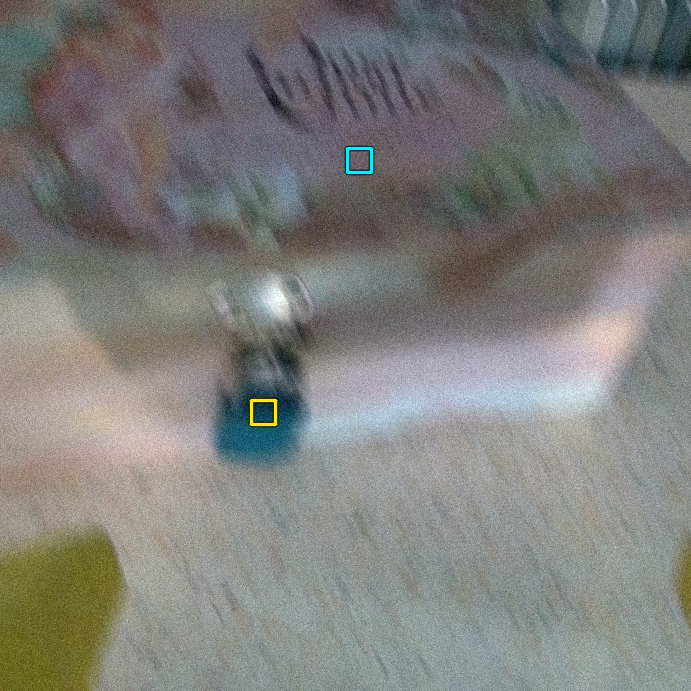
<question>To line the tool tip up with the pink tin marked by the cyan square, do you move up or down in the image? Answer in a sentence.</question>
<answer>For pointing at the pink tin marked by the cyan square, the required shift in the wrist image is up.</answer>
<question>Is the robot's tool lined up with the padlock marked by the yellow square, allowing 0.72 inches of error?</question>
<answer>nope</answer>
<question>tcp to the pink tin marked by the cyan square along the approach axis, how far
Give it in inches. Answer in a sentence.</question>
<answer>Looking down the gripper's axis, the fingertips are behind the pink tin marked by the cyan square by 3.8 inches.</answer>
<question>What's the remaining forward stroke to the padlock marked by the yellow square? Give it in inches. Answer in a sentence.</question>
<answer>The along-axis distance from the fingertips to the padlock marked by the yellow square works out to 2.5 inches.</answer>
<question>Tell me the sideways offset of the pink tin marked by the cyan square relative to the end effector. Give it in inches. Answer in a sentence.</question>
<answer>For the fingers to line up with the pink tin marked by the cyan square, the hand should shift 0.4 inches to the left.</answer>
